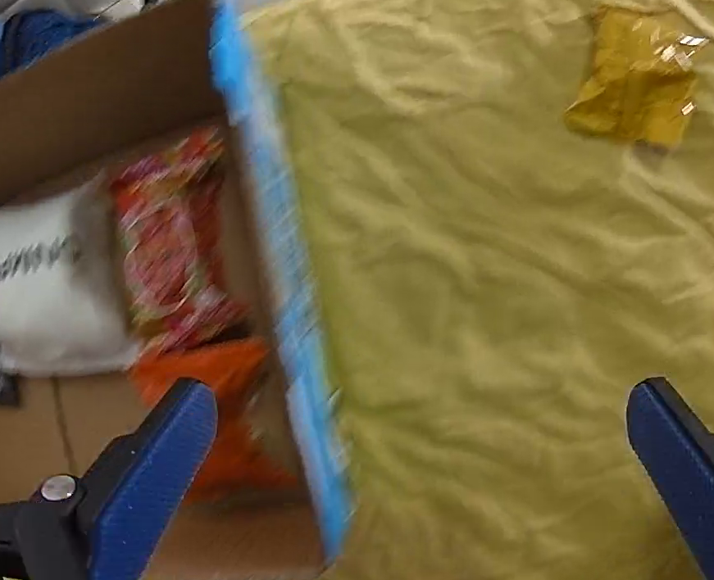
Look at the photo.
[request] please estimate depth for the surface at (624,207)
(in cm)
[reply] That's 25.6 centimetres.
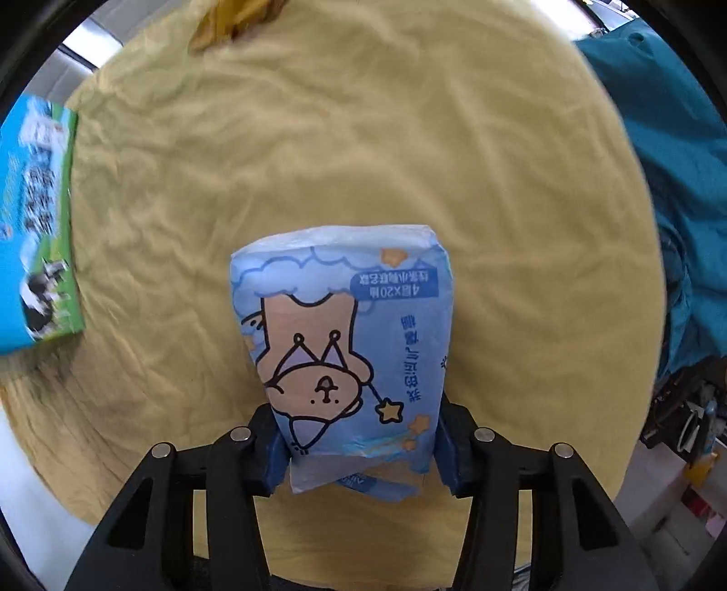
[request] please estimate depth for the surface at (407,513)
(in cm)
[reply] That's 16.7 centimetres.
